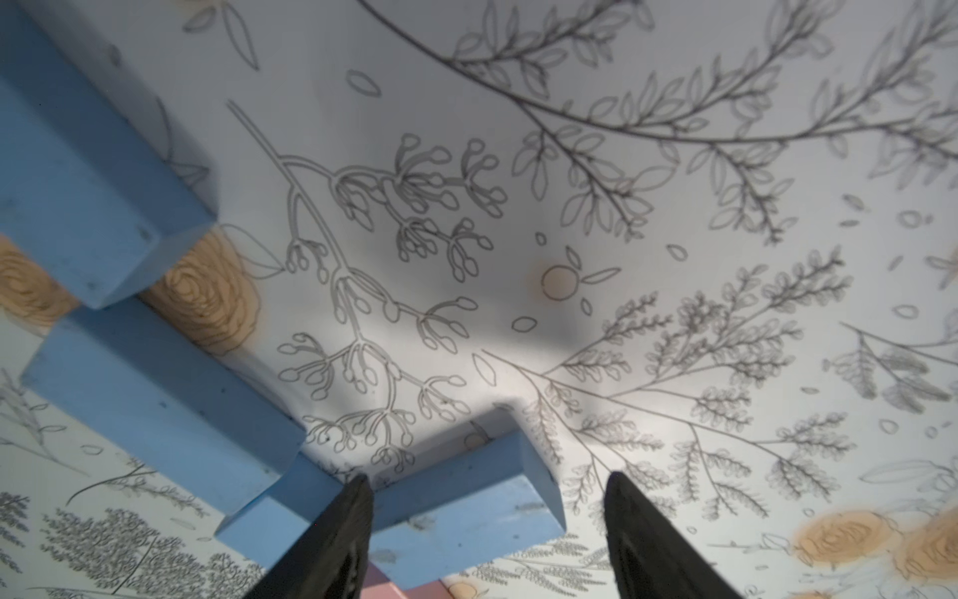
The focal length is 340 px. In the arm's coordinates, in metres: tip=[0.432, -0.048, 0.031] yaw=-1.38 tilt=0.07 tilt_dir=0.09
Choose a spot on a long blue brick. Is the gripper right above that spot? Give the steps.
Long blue brick: pixel (477, 508)
Where the gripper would land: (484, 487)
Error right in the image ≈ -0.002 m
Error up in the image ≈ -0.006 m
Image right, in the arm's axes = (cos(yaw), sin(yaw)) = (cos(-1.38), sin(-1.38)) = (0.190, -0.982)
Image up, in the arm's axes = (-sin(yaw), cos(yaw)) = (0.982, 0.190)
Move = error right × image right + error up × image up = -0.002 × (0.190, -0.982) + (-0.006) × (0.982, 0.190) = (-0.006, 0.001) m
New position = tip + move = (0.432, -0.048) + (-0.006, 0.001) = (0.426, -0.047) m
Length of the move = √((-0.006)² + 0.001²) = 0.006 m
Lined up (within 0.02 m)? 0.006 < 0.02, so yes
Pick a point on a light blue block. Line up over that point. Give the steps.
Light blue block: pixel (274, 520)
Where the gripper would land: (484, 487)
Error right in the image ≈ -0.063 m
Error up in the image ≈ -0.013 m
Image right, in the arm's axes = (cos(yaw), sin(yaw)) = (cos(-1.38), sin(-1.38)) = (0.190, -0.982)
Image up, in the arm's axes = (-sin(yaw), cos(yaw)) = (0.982, 0.190)
Move = error right × image right + error up × image up = -0.063 × (0.190, -0.982) + (-0.013) × (0.982, 0.190) = (-0.025, 0.059) m
New position = tip + move = (0.432, -0.048) + (-0.025, 0.059) = (0.407, 0.011) m
Length of the move = √((-0.025)² + 0.059²) = 0.064 m
Lined up before moving (within 0.02 m)? 0.064 ≥ 0.02, so no
